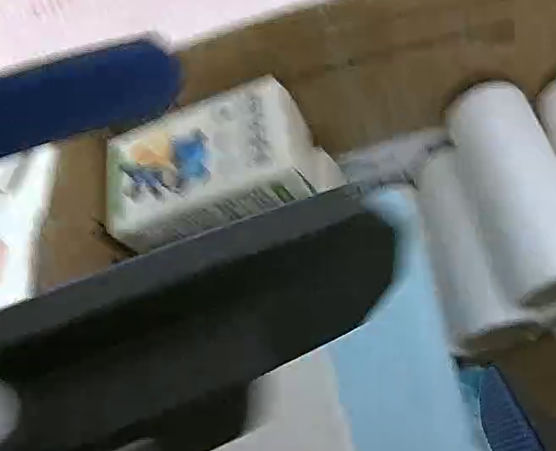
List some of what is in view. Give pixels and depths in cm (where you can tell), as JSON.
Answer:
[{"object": "small printed carton", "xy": [207, 167], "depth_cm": 23.7}, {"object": "light blue notebook", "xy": [402, 378]}]

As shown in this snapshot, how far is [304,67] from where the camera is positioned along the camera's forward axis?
25.4cm

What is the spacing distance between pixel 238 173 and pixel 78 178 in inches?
3.11

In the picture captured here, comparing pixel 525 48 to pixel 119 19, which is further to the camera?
pixel 119 19

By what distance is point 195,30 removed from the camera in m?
0.52

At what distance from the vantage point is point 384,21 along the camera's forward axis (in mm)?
230

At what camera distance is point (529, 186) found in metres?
0.22

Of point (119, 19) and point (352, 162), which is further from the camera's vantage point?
point (119, 19)

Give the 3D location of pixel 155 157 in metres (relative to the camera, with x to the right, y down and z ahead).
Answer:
(-0.060, -0.033, 0.248)

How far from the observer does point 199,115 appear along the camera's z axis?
24.9 centimetres

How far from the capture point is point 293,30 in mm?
238

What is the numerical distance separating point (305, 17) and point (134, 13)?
1.226 feet

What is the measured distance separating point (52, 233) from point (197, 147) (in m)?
0.08

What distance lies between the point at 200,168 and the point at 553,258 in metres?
0.16

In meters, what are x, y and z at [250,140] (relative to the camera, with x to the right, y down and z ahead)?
(-0.013, -0.039, 0.234)

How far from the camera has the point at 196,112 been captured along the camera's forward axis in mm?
251

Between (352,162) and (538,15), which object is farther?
(352,162)

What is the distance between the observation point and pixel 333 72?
25.5 centimetres
